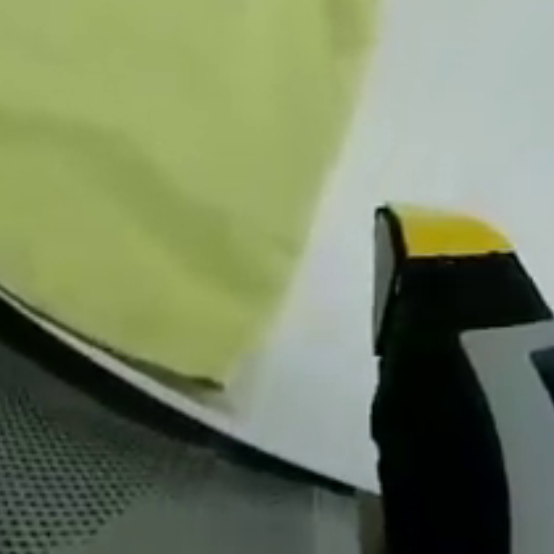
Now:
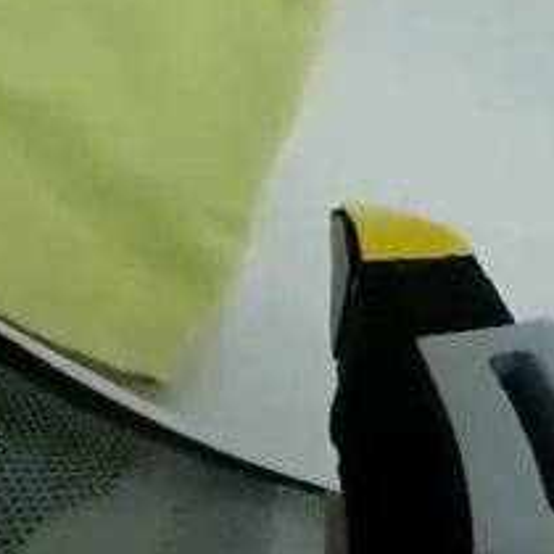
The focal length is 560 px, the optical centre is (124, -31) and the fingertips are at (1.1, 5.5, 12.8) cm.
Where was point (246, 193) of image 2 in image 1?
[297, 221]
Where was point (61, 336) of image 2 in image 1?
[123, 343]
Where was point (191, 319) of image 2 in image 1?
[245, 332]
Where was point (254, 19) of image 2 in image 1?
[303, 65]
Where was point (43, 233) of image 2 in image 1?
[108, 249]
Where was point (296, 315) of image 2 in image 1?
[339, 329]
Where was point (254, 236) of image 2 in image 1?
[304, 259]
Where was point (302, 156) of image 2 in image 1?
[346, 188]
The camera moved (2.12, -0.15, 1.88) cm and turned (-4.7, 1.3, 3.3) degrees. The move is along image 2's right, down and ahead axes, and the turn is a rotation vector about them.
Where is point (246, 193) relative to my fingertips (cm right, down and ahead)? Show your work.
In image 1: (297, 221)
Lens distortion: too large to triangulate
Estimated depth ≈ 15.8 cm
Right of the camera ≈ 3.7 cm
Down from the camera ≈ 6.8 cm
From the fingertips = (right, down, depth) - fingertips = (3.7, 6.8, 15.8) - (1.1, 5.5, 12.8) = (2.6, 1.3, 3.0) cm
Is that point where the fingertips would close? no
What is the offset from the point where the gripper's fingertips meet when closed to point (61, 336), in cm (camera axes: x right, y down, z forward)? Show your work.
In image 1: (123, 343)
Lens distortion: too large to triangulate
Estimated depth ≈ 13.6 cm
Right of the camera ≈ -1.8 cm
Down from the camera ≈ 10.6 cm
From the fingertips = (right, down, depth) - fingertips = (-1.8, 10.6, 13.6) - (1.1, 5.5, 12.8) = (-2.9, 5.1, 0.8) cm
Is that point where the fingertips would close? no
